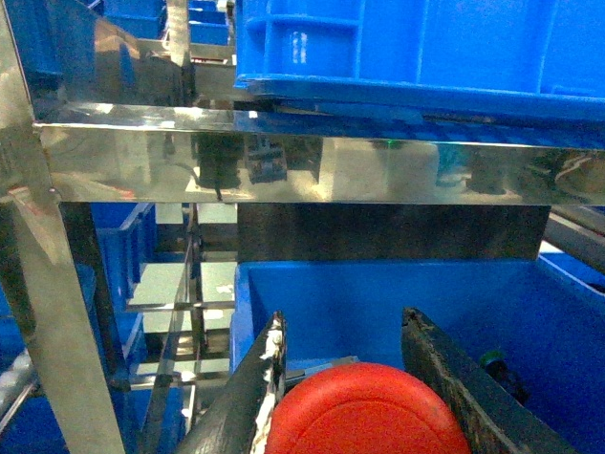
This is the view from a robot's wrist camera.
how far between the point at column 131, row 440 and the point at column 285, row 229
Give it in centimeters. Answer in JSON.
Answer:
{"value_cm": 29.9}
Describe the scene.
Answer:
A robot gripper is at the bottom of the view, with a rounded red-orange object between its fingers. Ahead is a metal rack with blue plastic bins on it, including an open one on the right with a dark and green item inside. More bins and shelving can be seen behind.
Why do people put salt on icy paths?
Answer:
Salt lowers the freezing point of water, which helps the ice melt.
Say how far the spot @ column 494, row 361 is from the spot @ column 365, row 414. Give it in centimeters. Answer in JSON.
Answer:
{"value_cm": 58.9}
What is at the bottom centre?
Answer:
A smooth, rounded red-orange object
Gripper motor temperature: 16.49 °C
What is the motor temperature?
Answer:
16.49 °C
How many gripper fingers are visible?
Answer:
Two
